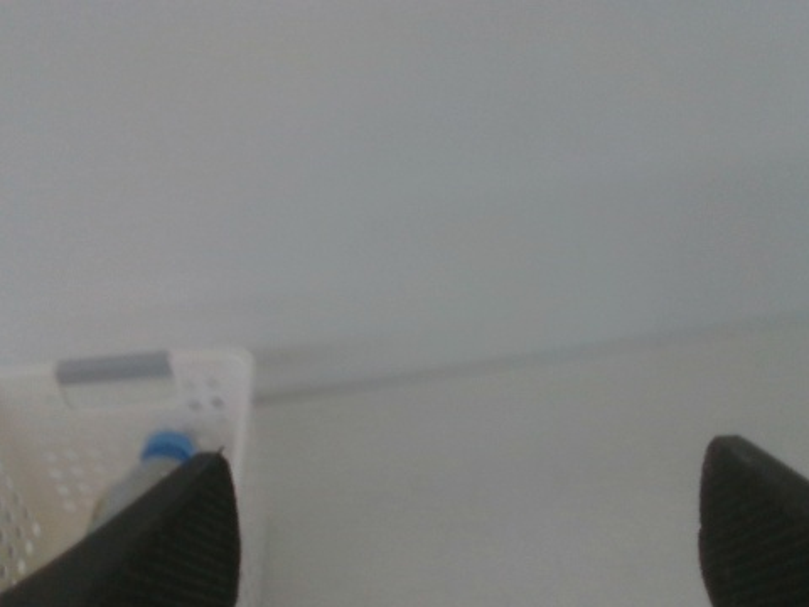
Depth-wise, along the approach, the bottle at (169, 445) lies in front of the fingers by 33.4 cm.
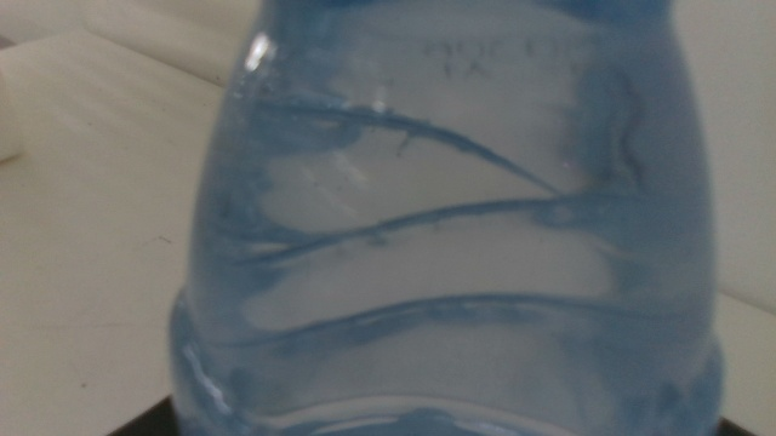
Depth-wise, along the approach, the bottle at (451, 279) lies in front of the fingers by 10.5 cm.
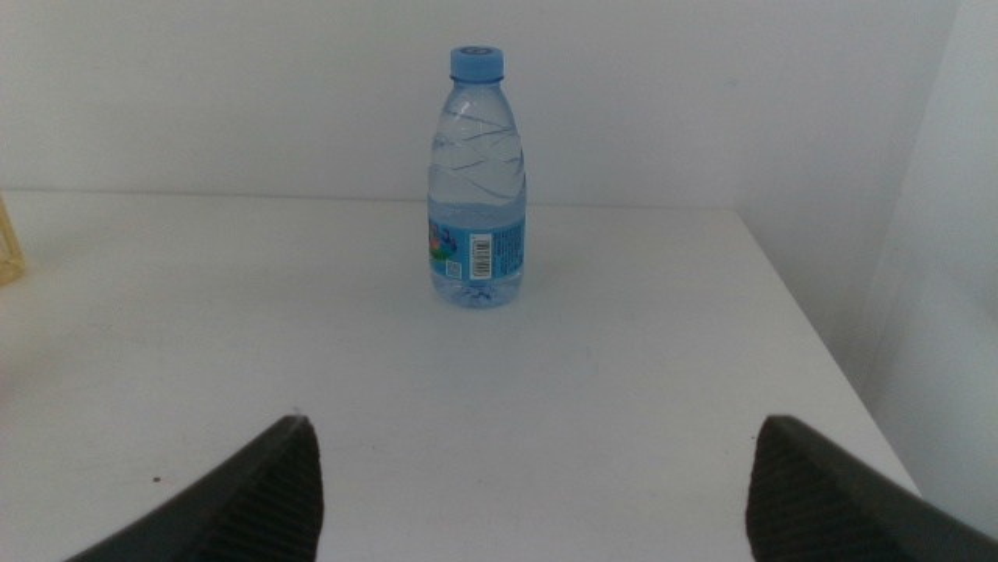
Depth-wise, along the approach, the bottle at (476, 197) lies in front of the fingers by 33.4 cm.
